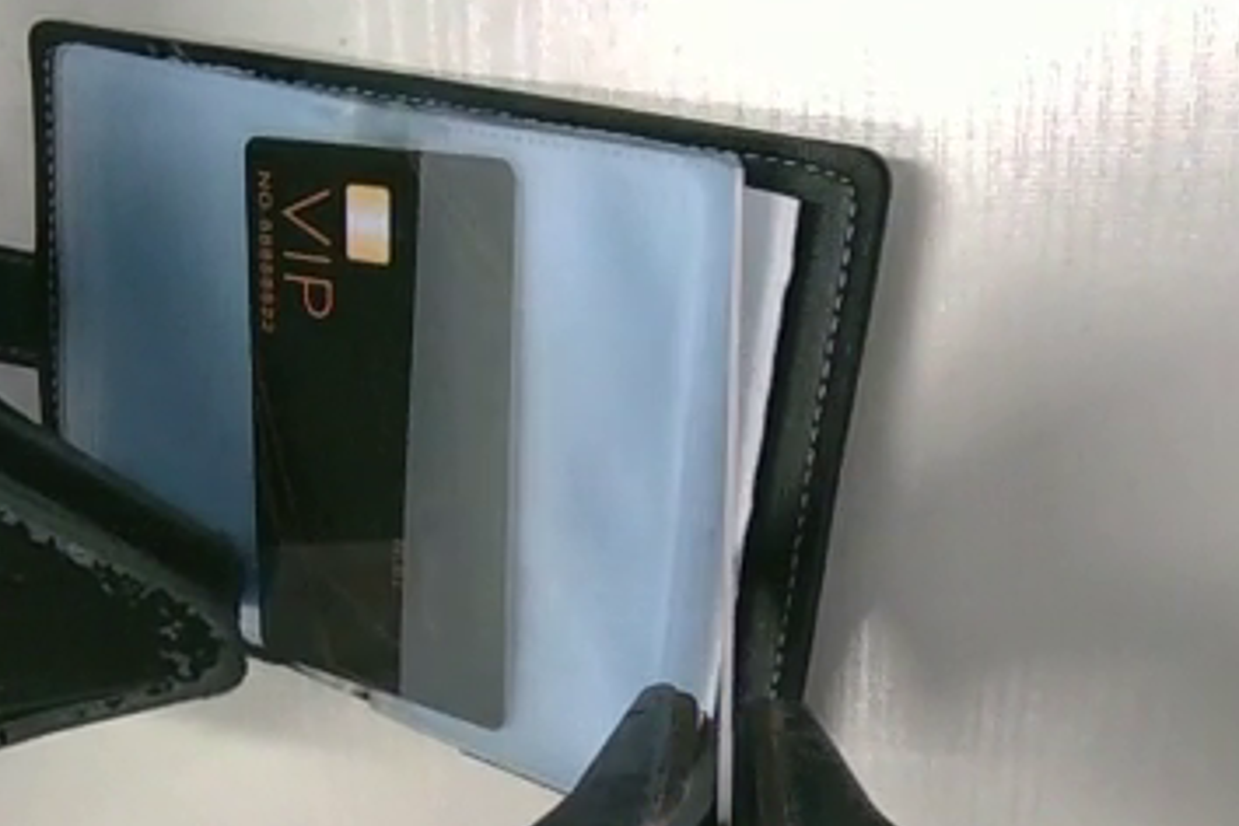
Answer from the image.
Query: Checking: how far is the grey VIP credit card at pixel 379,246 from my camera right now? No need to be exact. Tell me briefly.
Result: 20 cm, roughly.
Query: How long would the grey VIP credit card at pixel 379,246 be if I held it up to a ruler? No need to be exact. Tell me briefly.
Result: around 8 cm
